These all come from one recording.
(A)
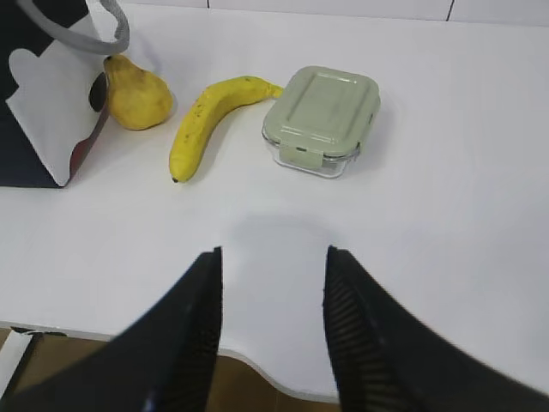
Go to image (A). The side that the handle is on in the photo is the left.
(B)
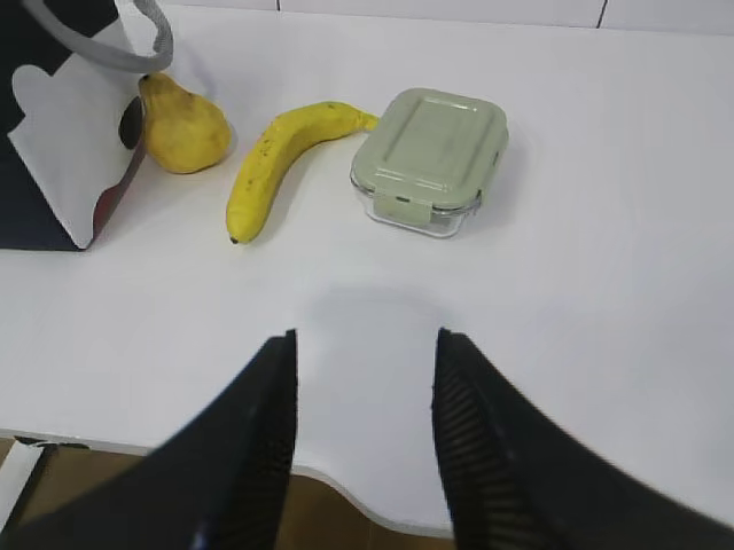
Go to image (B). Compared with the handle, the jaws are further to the right in the image.
